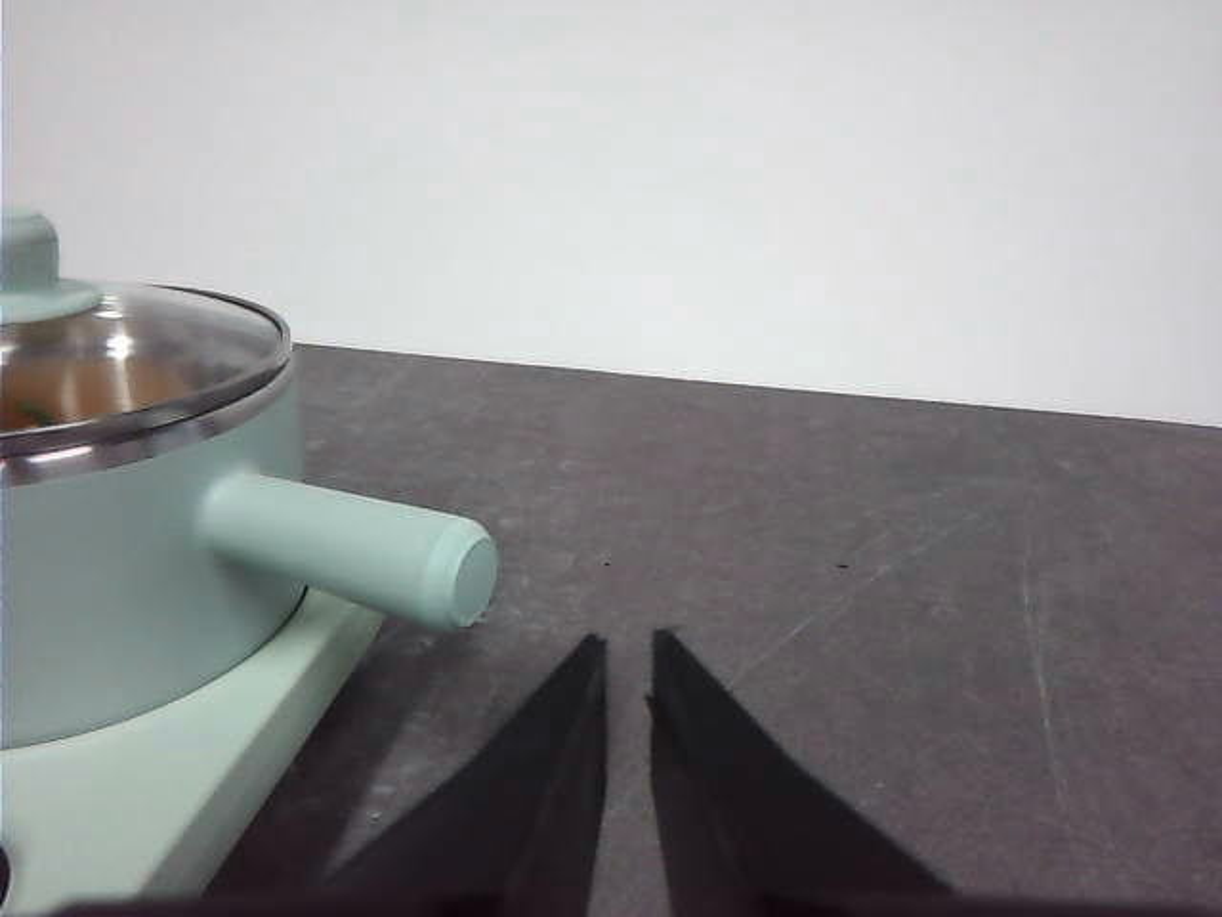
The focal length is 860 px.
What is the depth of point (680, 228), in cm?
70.4
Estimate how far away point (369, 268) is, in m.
0.751
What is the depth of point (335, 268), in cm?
75.5
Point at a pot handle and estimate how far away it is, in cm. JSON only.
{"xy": [422, 564], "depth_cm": 22.5}
